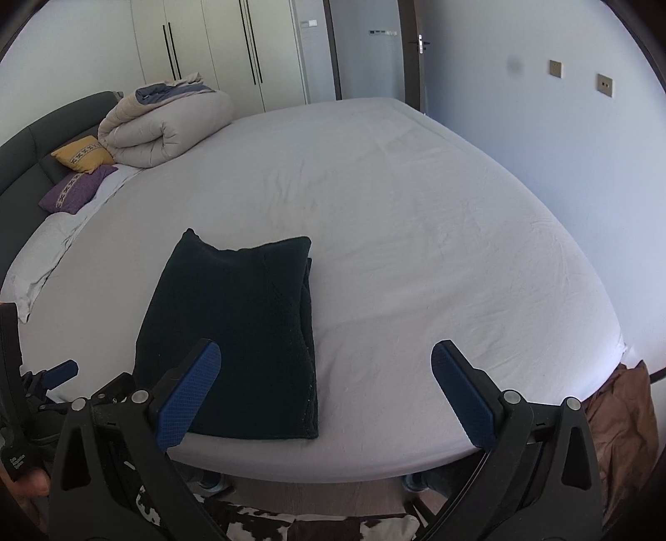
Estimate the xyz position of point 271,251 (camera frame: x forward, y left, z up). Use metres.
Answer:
(0.332, 0.069, 0.029)

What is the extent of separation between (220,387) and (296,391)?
7.8 centimetres

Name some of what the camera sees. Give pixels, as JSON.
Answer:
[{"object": "brown cloth", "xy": [620, 416]}, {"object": "cowhide rug", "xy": [257, 524]}]

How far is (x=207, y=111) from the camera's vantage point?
108.6 cm

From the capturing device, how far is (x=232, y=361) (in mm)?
238

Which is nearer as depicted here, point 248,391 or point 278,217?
point 248,391

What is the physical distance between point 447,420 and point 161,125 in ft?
4.56

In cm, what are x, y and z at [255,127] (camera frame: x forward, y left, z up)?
(109.8, 33.7, 72.0)

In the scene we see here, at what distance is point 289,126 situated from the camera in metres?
0.98

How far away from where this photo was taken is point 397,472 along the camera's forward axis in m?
0.19

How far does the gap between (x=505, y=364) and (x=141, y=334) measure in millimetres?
432

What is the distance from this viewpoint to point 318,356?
27.2 centimetres

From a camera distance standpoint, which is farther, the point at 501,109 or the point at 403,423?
the point at 501,109

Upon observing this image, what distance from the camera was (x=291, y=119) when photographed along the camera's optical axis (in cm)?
108.7

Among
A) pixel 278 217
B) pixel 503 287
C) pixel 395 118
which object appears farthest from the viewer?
pixel 395 118

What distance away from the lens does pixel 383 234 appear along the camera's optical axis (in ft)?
1.30

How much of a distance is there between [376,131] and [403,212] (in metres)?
0.52

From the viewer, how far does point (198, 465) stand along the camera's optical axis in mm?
214
